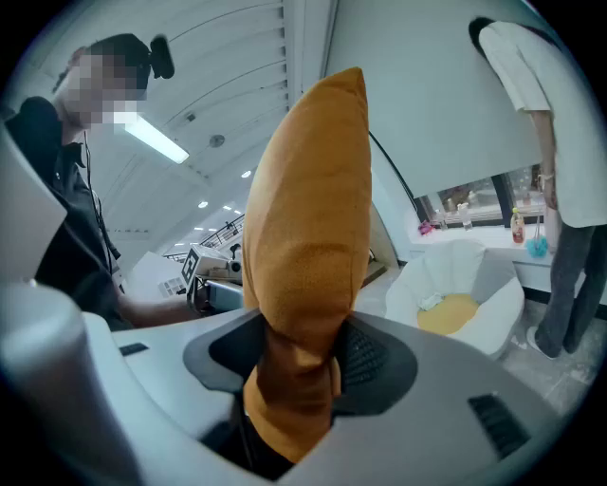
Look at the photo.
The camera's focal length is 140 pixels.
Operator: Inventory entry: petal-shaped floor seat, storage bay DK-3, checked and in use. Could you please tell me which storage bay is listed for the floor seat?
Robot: Storage bay DK-3.
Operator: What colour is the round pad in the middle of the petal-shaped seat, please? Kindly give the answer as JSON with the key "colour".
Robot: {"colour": "yellow"}
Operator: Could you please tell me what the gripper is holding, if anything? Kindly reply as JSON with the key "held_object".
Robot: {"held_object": "orange cushion"}
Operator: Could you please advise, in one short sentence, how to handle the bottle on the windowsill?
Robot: Please grip it gently around its body and keep it upright.
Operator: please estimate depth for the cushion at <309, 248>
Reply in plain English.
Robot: The camera is separated from the cushion at <309, 248> by 0.07 meters.
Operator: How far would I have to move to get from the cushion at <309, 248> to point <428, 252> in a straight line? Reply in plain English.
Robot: The cushion at <309, 248> and point <428, 252> sit about 1.28 meters from each other.
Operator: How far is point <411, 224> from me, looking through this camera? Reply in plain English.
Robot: Measured from the camera, point <411, 224> is 1.38 meters away.
